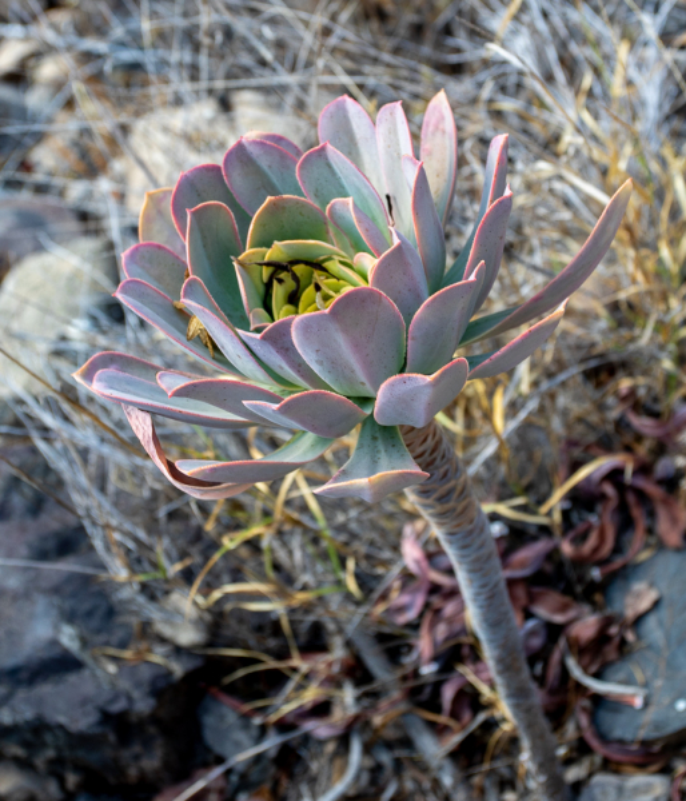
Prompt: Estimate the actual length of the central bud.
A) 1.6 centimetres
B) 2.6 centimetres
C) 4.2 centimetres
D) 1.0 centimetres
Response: C

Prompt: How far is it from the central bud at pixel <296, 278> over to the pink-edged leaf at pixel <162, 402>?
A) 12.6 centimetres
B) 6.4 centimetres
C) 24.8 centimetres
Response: B

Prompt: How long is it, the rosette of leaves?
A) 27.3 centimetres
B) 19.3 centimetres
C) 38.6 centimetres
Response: B

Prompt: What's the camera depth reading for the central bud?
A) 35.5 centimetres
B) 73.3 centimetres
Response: A

